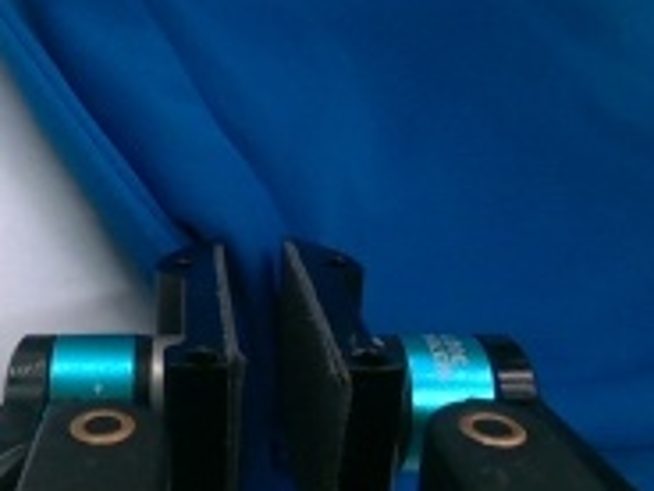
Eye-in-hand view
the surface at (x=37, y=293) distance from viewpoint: 10.9 centimetres
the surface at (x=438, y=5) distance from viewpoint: 17.9 centimetres
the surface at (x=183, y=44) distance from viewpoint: 13.9 centimetres
